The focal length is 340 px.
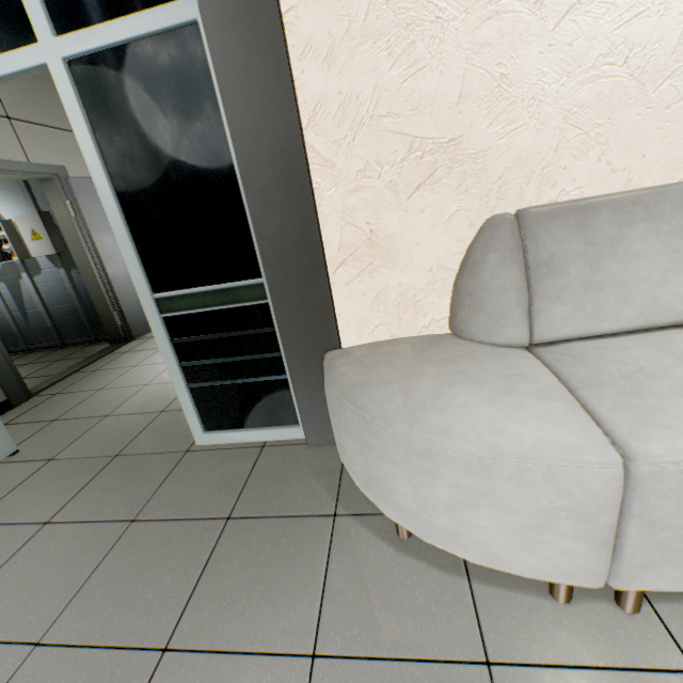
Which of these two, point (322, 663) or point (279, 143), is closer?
point (322, 663)

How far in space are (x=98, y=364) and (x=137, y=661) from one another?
12.2ft

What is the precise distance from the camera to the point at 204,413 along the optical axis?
2.08m

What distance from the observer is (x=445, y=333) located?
158cm

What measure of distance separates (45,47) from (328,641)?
248cm

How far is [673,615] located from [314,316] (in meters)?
1.56

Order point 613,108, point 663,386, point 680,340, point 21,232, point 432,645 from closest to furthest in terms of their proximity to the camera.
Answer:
point 663,386, point 432,645, point 680,340, point 613,108, point 21,232

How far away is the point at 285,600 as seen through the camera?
3.92 ft

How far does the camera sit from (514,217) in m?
1.30

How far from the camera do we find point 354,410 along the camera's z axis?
119 centimetres

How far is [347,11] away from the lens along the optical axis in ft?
4.01

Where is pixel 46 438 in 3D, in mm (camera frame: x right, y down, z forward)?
(-2214, 725, 2562)

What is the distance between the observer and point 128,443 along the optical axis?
7.56ft

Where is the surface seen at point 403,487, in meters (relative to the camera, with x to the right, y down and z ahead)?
(0.19, 0.45, 1.07)

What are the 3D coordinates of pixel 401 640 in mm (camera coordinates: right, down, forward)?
(182, 901, 1028)

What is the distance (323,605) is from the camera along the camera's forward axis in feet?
3.79

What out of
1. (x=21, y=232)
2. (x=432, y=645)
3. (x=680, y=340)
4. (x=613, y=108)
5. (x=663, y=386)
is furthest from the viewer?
(x=21, y=232)

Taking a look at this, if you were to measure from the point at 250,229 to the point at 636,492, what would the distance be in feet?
5.43

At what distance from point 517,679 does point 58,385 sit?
4356 millimetres

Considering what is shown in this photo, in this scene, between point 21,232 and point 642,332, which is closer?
point 642,332

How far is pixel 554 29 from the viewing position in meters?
1.18

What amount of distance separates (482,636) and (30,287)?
6204 mm

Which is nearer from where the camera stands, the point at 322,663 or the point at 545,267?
the point at 322,663
